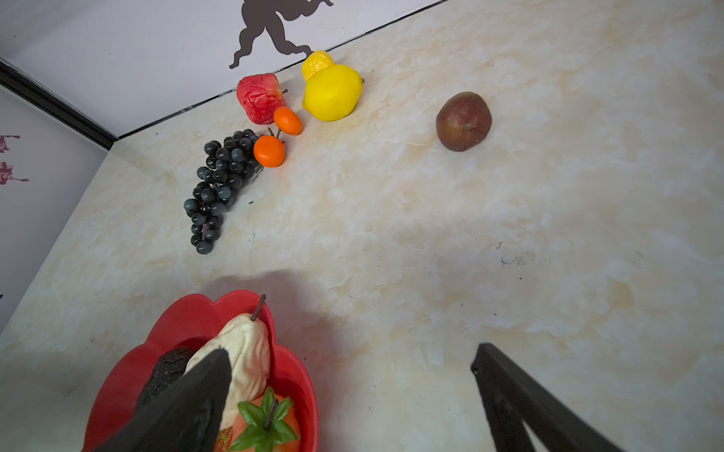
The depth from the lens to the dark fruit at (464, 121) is 244 millimeters.
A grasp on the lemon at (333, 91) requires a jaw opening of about 70 millimeters.
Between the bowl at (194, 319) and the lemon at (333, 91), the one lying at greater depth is the lemon.
